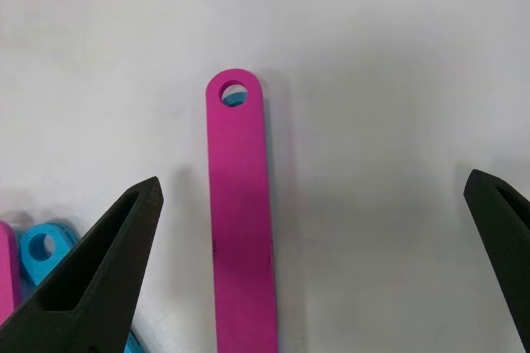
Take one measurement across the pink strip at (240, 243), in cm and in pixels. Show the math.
Actual size: about 2.0 cm
Opposite edges: (213, 245), (271, 242)
Apparent size = sqrt((271 - 213)^2 + (245 - 242)^2) = 58 px
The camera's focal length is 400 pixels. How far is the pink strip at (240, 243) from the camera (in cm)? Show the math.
Distance from the camera = focal length * actual size / apparent size = 400 * 2.0 / 58 = 13.8 cm
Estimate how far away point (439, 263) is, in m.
0.137
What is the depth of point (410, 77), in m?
0.146
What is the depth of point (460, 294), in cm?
13.5
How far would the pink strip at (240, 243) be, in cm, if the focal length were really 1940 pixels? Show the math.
Distance from the camera = focal length * actual size / apparent size = 1940 * 2.0 / 58 = 66.9 cm
